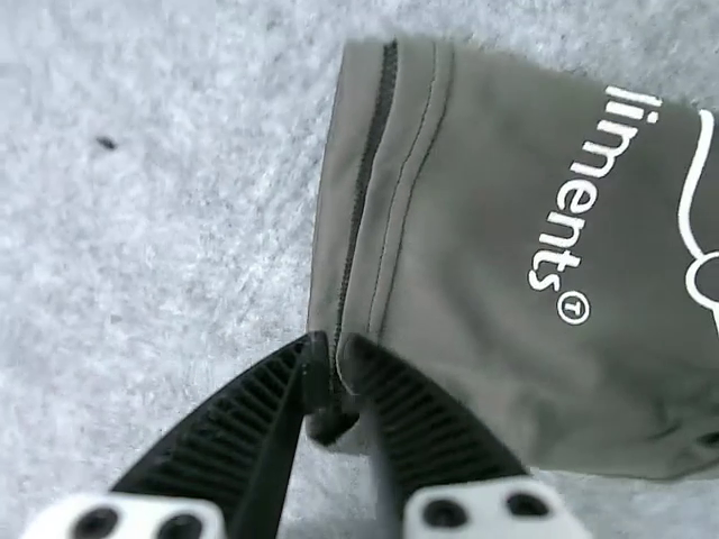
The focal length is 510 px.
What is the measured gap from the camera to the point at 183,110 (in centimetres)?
17.6

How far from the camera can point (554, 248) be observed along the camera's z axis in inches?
7.17

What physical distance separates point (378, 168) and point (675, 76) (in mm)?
106

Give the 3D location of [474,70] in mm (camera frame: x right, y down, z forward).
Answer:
(41, -62, 164)

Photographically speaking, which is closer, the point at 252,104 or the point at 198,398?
the point at 252,104

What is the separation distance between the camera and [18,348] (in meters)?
0.210

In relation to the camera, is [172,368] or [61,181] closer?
[61,181]

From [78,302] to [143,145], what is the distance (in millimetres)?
70

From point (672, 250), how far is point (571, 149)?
0.052m

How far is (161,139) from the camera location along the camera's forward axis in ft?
0.588

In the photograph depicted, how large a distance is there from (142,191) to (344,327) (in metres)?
0.089

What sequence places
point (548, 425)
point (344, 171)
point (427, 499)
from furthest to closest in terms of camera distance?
point (548, 425) > point (344, 171) > point (427, 499)

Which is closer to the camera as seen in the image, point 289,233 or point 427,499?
point 427,499

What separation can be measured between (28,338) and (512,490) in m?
0.202

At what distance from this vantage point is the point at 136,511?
7.3cm

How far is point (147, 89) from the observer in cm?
17.3

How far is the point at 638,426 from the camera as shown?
0.198 meters

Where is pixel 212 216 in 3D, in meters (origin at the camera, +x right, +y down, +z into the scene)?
(-0.049, -0.018, 0.190)

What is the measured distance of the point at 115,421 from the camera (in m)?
0.223

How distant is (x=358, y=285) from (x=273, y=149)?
0.057m

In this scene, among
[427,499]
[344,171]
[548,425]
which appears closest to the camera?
[427,499]

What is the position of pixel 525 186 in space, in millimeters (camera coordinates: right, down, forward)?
(61, -27, 175)

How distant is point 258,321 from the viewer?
20.6cm
